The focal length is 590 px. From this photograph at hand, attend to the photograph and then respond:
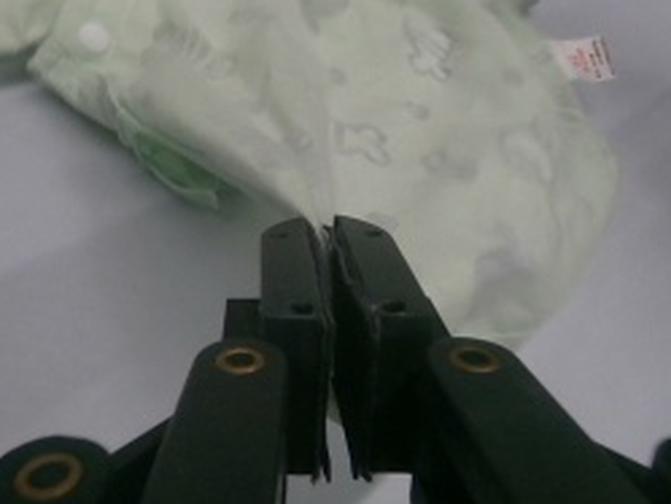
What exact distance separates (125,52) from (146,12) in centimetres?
2.1

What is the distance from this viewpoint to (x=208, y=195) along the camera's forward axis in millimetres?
158

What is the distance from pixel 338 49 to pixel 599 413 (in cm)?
14.9

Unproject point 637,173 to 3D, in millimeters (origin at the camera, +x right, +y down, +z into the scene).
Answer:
(130, -34, 271)

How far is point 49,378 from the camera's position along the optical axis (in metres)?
0.125

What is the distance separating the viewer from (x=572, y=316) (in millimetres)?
209

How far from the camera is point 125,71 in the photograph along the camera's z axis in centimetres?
16.3

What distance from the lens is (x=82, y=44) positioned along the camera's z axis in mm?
159

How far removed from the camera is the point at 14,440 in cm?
11.7

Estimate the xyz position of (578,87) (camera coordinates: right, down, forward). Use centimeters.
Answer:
(11.3, -7.8, 28.9)

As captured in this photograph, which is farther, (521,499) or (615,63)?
(615,63)

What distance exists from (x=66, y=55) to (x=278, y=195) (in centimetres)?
8.5

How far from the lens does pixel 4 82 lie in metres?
0.156

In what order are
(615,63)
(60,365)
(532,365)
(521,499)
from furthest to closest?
(615,63)
(532,365)
(60,365)
(521,499)

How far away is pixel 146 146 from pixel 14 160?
3.5cm

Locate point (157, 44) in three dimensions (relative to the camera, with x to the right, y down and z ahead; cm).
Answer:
(-5.5, -6.5, 17.4)

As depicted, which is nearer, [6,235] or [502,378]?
[502,378]

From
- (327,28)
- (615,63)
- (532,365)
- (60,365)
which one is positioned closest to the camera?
(60,365)

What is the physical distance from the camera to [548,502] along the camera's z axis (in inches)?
2.12

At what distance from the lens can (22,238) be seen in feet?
0.451

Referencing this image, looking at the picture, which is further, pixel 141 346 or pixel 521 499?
pixel 141 346

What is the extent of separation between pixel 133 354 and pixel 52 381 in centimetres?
1.9

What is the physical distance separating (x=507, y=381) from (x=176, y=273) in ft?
0.336
